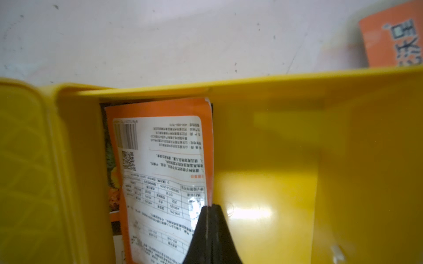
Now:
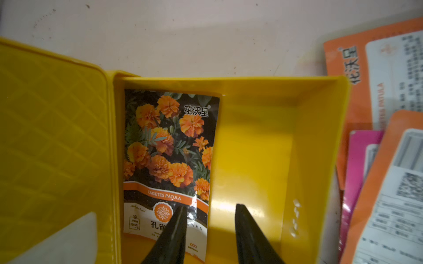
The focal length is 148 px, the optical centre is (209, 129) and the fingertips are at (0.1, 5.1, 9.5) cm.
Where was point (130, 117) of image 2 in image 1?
[109, 136]
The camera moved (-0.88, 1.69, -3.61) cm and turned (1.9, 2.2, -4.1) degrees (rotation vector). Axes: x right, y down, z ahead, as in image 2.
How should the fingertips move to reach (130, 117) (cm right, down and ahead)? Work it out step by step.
Same point in image 1: (109, 136)
Lens distortion: small
With the camera's turn undone = (109, 136) rotated by (-1.9, -2.2, 4.1) degrees = (100, 134)
Shift in x = 100 - 130 = -30 px
Pixels from centre = 100 - 209 = -109 px
Depth = (focal length * move right - pixels from centre * move ahead) / shift = (148 * (-0.88) - (-109) * (-3.61)) / (-30) = (-130.24 - 393.49) / (-30) = -523.73 / (-30) = 17.5 cm
Right of the camera = (x - centre x) * depth / focal length = (130 - 209) * 17.5 / 148 = -9.3 cm
Down from the camera = (y - centre y) * depth / focal length = (117 - 129) * 17.5 / 148 = -1.4 cm
From the fingertips = (right, down, depth) - fingertips = (-9.3, -1.4, 17.5) - (0.1, 5.1, 9.5) = (-9.4, -6.5, 8.0) cm
Is that point where the fingertips would close? no
